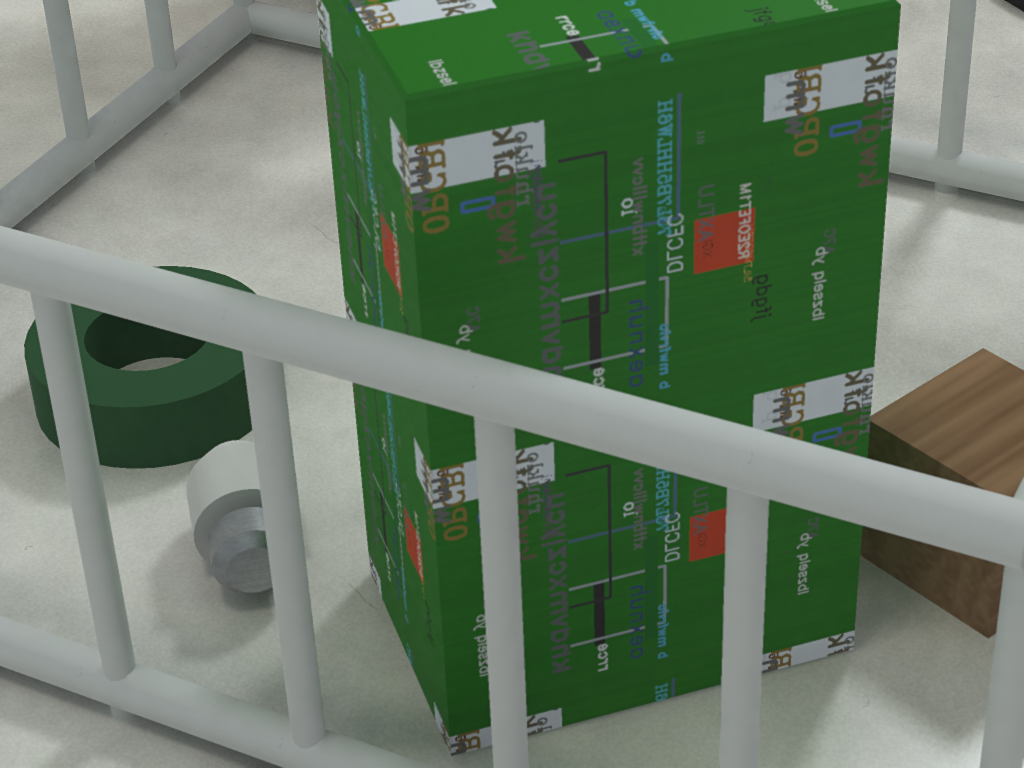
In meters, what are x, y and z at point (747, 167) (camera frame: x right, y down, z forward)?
(0.043, -0.040, 0.419)

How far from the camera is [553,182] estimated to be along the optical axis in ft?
1.34

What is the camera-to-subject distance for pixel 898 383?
58.3 centimetres

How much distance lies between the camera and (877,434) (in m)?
0.51

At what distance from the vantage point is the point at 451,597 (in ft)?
1.50

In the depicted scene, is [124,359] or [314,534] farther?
[124,359]

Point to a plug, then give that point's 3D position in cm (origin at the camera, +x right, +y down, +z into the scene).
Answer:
[230, 517], at (-6.3, 3.0, 51.6)

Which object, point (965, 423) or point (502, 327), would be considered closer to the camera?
point (502, 327)

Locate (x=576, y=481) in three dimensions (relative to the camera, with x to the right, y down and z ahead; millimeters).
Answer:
(13, 19, 449)

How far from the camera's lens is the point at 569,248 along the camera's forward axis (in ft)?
1.37

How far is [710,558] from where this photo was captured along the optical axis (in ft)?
1.55

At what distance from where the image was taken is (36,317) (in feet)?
1.42

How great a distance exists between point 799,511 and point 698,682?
0.154 feet

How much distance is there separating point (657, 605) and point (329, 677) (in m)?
0.08

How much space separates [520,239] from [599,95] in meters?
0.03

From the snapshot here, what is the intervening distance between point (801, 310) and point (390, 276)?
8.0 cm

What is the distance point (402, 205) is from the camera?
16.07 inches

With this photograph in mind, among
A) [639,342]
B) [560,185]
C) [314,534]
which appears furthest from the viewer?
[314,534]
